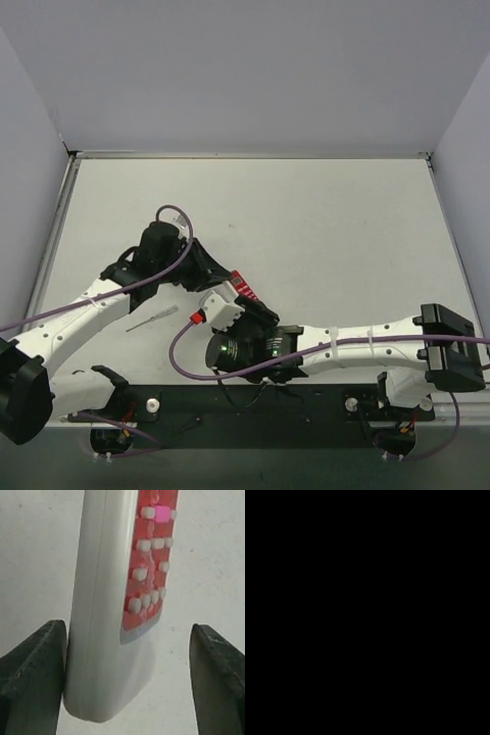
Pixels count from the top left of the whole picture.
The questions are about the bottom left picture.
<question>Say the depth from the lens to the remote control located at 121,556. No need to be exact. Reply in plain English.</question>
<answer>Measured from the camera, the remote control located at 121,556 is 0.12 metres away.</answer>
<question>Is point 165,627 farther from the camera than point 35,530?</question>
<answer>Yep</answer>
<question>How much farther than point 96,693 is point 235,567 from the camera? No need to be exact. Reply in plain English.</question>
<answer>The front-to-back separation from point 96,693 back to point 235,567 is 0.26 metres.</answer>
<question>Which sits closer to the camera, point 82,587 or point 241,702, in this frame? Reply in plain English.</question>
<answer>Comparing how far point 82,587 and point 241,702 are from the camera, the nearer is point 241,702.</answer>
